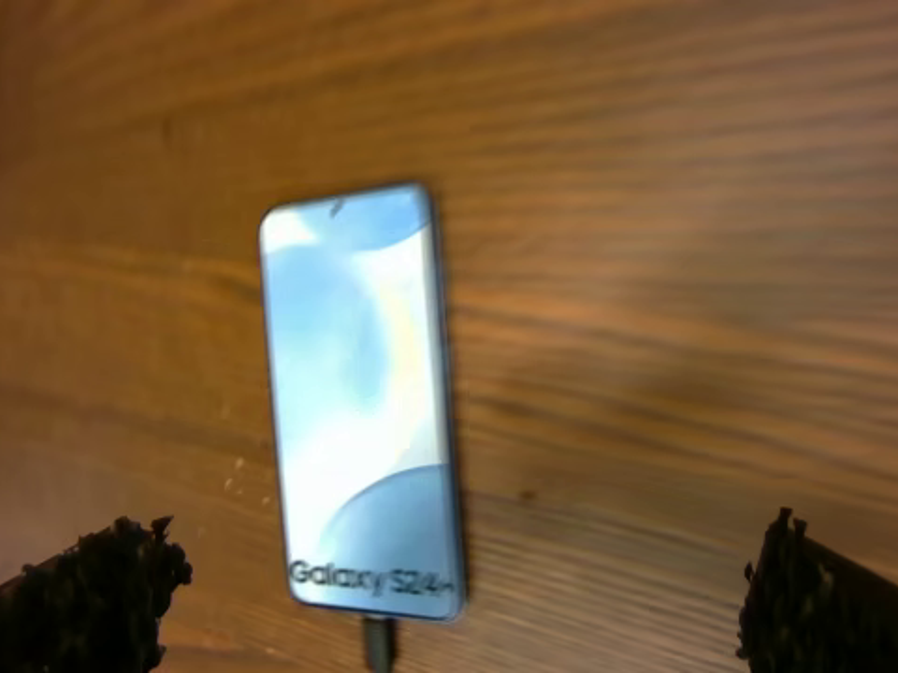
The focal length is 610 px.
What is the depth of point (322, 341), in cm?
23.0
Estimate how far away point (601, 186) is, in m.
0.20
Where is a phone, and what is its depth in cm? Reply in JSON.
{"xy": [350, 264], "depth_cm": 22.6}
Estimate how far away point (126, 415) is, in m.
0.28
